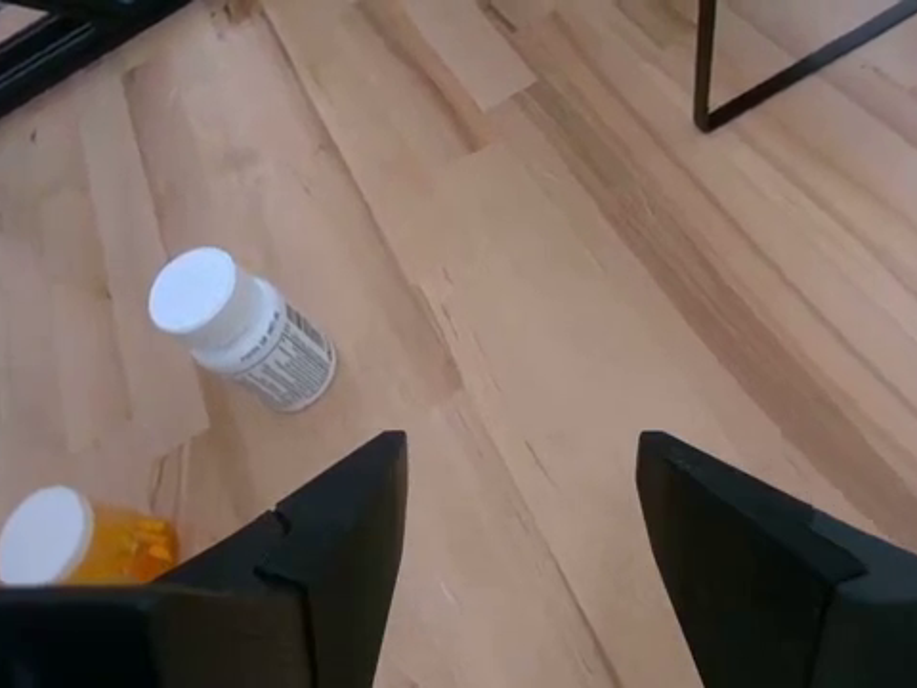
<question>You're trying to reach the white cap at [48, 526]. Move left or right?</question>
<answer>left</answer>
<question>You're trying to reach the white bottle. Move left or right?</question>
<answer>left</answer>
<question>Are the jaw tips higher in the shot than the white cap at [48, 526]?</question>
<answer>yes</answer>
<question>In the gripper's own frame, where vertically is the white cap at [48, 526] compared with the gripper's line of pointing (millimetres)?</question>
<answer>down 115</answer>
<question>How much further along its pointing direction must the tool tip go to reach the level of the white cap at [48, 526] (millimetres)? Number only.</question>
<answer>131</answer>
